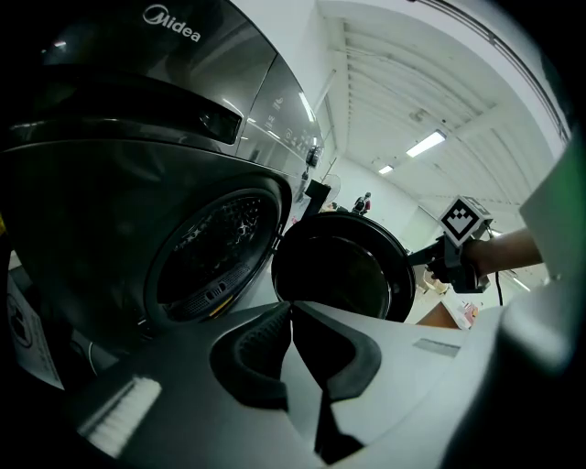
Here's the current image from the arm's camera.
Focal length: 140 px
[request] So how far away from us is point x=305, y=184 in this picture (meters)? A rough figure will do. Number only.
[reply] 0.42
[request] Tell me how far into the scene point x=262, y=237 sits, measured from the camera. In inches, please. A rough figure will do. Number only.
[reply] 18
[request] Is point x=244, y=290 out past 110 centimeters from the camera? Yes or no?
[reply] No
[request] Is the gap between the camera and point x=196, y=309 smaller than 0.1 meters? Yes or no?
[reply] No
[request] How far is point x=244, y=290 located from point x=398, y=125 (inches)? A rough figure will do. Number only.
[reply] 140
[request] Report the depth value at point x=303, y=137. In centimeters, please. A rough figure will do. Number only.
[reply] 24
